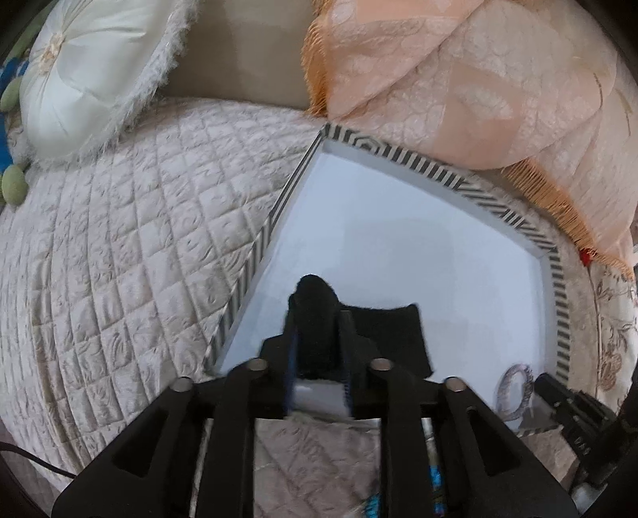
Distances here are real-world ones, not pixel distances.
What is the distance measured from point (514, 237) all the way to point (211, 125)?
0.396 meters

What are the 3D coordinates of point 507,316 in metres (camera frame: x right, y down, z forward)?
(0.190, 0.055, 0.186)

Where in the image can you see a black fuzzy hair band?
[315,315]

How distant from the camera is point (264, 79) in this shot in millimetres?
276

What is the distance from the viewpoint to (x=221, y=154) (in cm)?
22.6

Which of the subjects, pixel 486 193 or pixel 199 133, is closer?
pixel 486 193

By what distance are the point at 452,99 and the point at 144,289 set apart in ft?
1.193

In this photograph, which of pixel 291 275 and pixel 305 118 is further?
pixel 305 118

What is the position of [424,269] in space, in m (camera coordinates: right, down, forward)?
(0.091, 0.007, 0.192)

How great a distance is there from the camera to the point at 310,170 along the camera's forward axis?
8.49 inches

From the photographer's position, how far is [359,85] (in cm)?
22.5

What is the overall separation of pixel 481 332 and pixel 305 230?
177 mm

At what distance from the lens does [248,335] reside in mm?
150

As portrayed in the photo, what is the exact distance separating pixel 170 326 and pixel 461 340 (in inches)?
8.80

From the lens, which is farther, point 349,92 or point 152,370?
point 349,92

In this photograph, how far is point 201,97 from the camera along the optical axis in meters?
0.301

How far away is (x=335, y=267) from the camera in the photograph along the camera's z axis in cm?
18.1

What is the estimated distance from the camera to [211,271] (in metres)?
0.170
